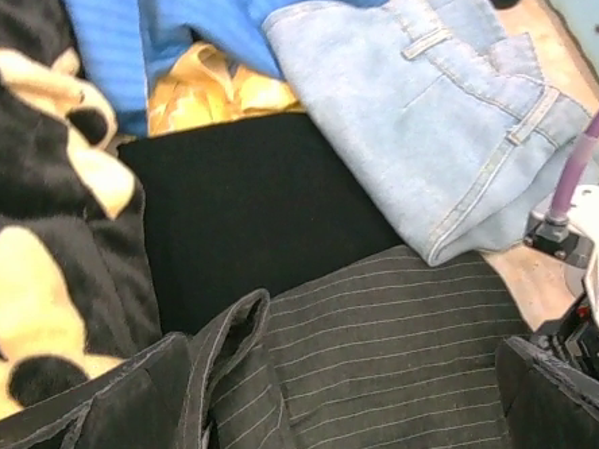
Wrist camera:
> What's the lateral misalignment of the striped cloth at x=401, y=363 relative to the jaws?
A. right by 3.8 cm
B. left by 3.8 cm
A.
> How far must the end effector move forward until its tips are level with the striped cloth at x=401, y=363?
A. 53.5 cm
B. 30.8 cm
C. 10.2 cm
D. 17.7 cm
C.
